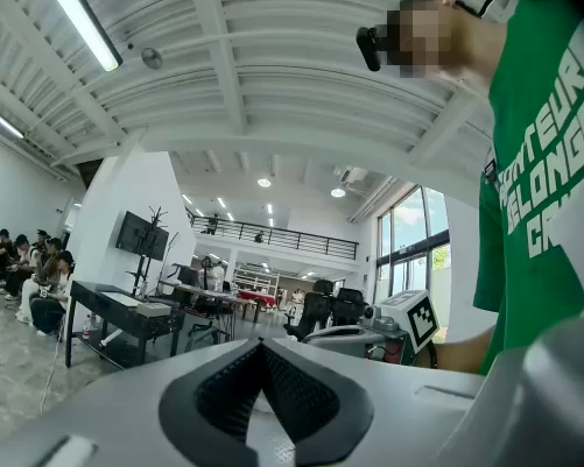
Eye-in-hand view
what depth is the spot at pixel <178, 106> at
58.2 in
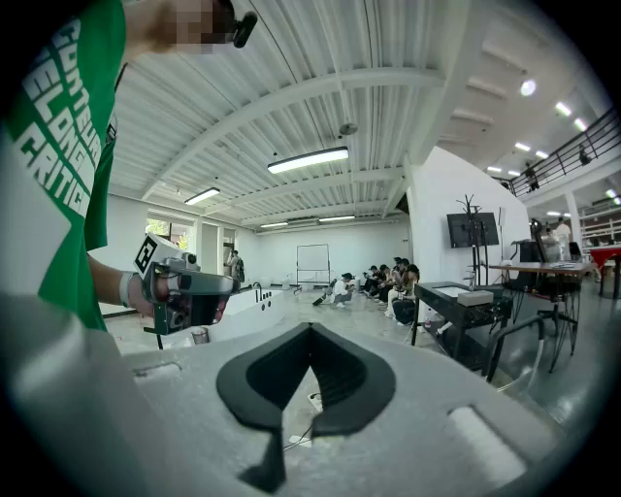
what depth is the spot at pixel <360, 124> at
57.3 in
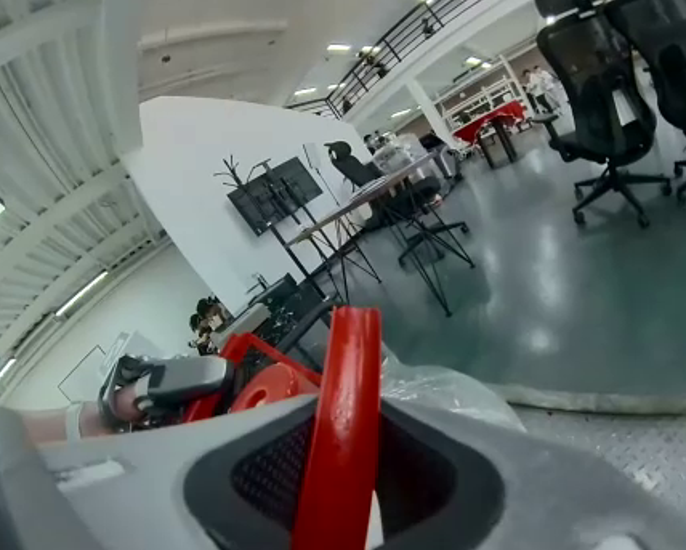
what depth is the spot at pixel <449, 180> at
130.5 in
